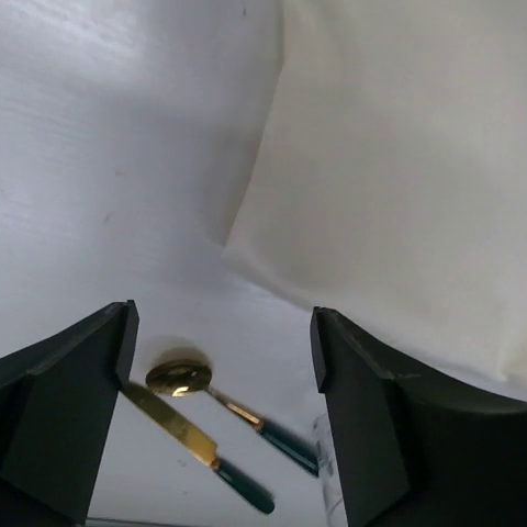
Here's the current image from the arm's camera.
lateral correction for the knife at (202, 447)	Left.
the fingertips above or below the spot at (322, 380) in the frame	Above.
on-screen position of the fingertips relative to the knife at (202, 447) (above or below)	Above.
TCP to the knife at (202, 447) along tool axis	0.8in.
